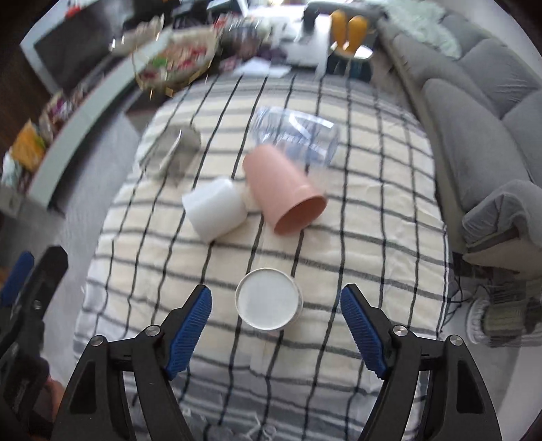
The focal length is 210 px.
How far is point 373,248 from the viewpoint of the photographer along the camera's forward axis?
0.259m

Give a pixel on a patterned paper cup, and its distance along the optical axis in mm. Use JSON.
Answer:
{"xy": [269, 299], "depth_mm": 162}

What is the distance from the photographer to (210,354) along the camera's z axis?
8.76 inches

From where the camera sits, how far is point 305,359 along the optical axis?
0.215 m

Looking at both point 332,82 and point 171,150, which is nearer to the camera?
point 171,150

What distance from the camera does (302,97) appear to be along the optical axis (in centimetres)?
37.5

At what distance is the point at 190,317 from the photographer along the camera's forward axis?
3.29 inches

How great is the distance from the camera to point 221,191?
237mm

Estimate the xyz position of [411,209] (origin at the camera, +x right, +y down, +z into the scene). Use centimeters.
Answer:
(21.4, -1.9, 27.5)

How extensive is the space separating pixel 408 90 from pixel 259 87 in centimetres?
110.8

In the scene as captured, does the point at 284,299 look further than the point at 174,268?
No

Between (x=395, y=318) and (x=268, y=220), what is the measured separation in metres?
0.209

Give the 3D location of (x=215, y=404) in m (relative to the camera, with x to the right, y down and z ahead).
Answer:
(-0.076, 0.240, 0.194)

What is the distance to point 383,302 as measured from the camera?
231mm

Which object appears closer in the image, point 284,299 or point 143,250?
point 284,299

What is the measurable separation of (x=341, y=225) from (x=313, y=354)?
0.171 m

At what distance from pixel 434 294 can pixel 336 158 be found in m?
0.257

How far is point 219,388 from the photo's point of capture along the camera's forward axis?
20.5 centimetres
